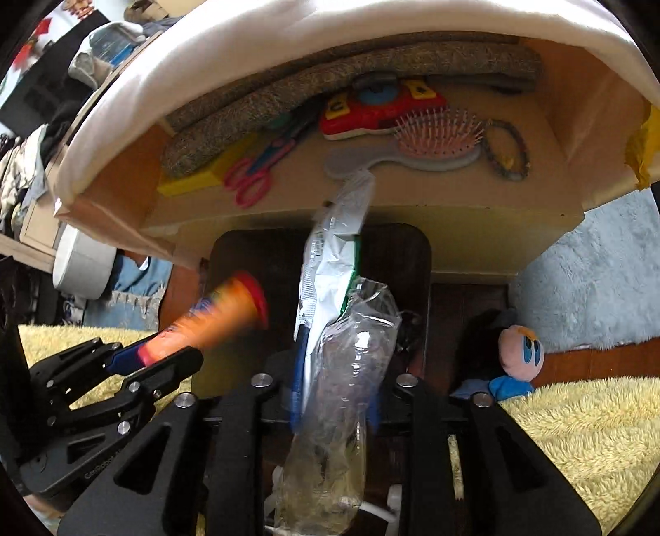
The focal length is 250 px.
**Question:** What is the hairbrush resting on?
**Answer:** The hairbrush is on the wooden shelf, next to a dark hair tie or bracelet.

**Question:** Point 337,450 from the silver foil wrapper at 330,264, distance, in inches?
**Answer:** 3 in

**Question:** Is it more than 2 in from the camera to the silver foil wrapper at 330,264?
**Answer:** yes

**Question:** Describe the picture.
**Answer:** A wide-angle view shows black grippers near a dark bin, with plastic packaging and an orange tube in front of a wooden shelf holding various household items.

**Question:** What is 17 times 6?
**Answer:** 17 times 6 is 102.

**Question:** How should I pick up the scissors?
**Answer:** Keep the blades closed and grip them by the handles, with the points facing away from people.

